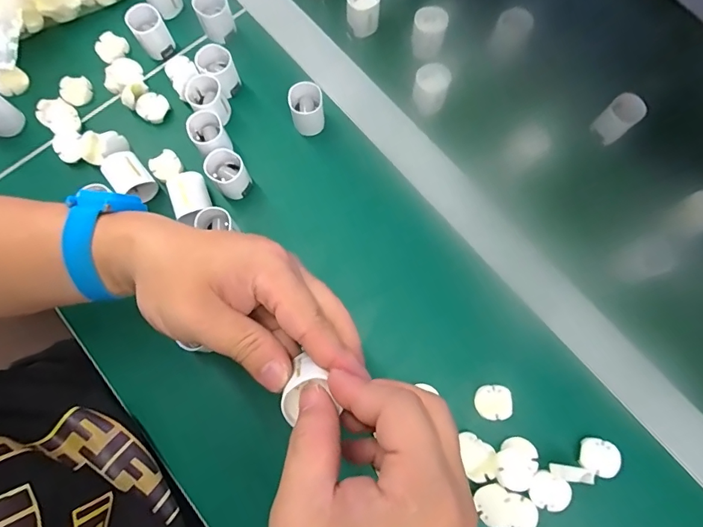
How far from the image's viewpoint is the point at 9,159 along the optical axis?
0.40m

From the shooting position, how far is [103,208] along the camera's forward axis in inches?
10.05

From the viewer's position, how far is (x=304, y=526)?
16.6 centimetres

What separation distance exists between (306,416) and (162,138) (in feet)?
0.99

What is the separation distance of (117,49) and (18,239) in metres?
0.24

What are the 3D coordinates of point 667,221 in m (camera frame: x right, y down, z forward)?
(0.268, -0.036, 0.374)

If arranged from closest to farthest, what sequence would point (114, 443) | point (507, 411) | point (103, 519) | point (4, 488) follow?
point (4, 488) < point (103, 519) < point (114, 443) < point (507, 411)

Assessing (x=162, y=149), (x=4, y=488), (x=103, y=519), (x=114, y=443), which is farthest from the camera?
(x=162, y=149)

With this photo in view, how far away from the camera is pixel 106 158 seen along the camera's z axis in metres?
0.36

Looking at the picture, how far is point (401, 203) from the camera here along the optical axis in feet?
1.25

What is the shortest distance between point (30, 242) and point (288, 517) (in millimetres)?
214

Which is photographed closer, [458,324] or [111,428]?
[111,428]

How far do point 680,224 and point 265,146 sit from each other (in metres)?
0.36

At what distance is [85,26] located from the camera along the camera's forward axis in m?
0.42

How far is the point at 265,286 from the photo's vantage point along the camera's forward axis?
0.22 metres

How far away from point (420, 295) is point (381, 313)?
35mm

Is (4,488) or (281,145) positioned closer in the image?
(4,488)

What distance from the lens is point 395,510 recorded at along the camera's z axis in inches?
6.28

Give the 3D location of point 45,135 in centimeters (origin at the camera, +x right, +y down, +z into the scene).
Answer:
(-27.5, -11.5, 39.6)

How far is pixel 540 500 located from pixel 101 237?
337mm

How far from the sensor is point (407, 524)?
15.6 centimetres

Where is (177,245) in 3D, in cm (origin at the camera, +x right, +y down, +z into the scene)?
(-9.2, -0.9, 23.3)

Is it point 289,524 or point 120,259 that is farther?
point 120,259
